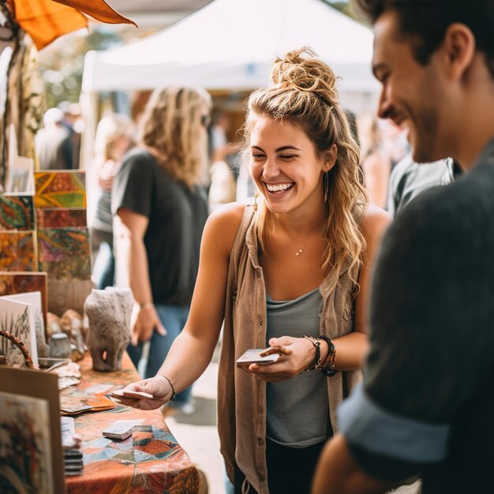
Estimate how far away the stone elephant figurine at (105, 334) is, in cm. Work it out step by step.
Endpoints: (109, 287), (109, 371)
Real span ≈ 29.7 cm
Span in the image = 371 - 287 = 84 px
Focal length ≈ 620 px
Depth = focal length · real span / span in the image = 620 · 29.7 / 84 = 219.2 cm
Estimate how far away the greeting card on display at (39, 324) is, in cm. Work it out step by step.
Endpoints: (31, 291), (40, 357)
Real span ≈ 22.3 cm
Span in the image = √((40 - 31)² + (357 - 291)²) = 67 px
Depth = focal length · real span / span in the image = 620 · 22.3 / 67 = 206.4 cm
